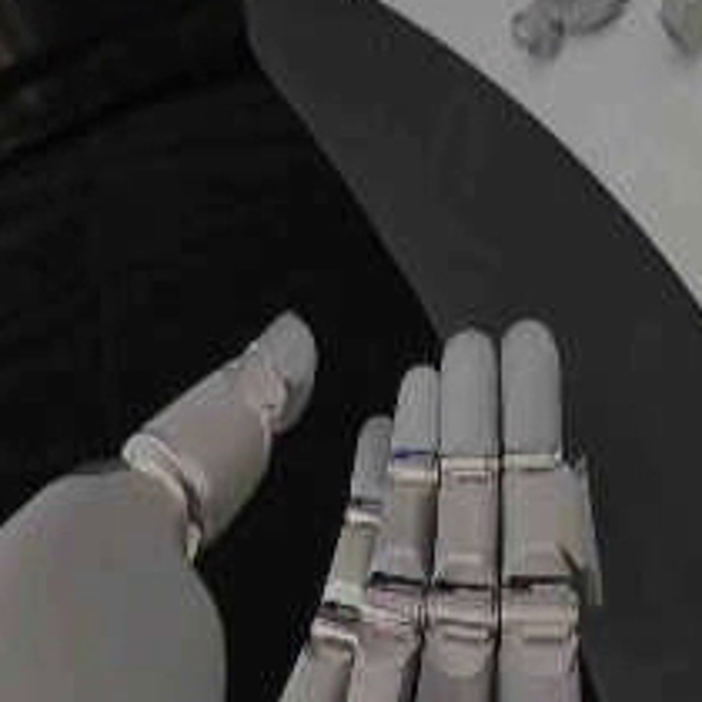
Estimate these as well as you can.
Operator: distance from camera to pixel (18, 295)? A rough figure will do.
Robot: 90 cm
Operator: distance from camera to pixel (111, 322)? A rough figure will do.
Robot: 85 cm
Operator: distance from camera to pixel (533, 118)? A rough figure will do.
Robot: 25 cm
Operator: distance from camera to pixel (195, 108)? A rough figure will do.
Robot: 139 cm
